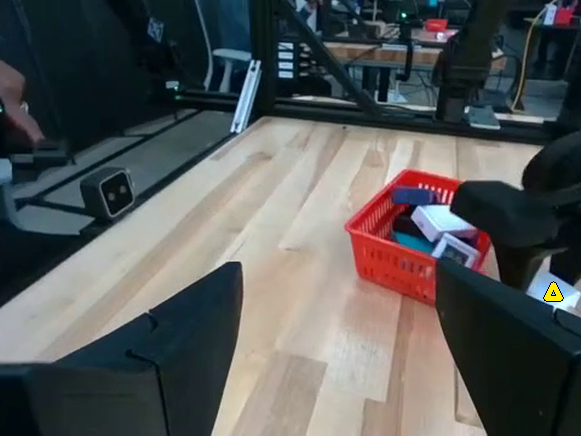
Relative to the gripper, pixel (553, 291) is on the right.
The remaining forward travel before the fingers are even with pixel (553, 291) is 17.7 cm.
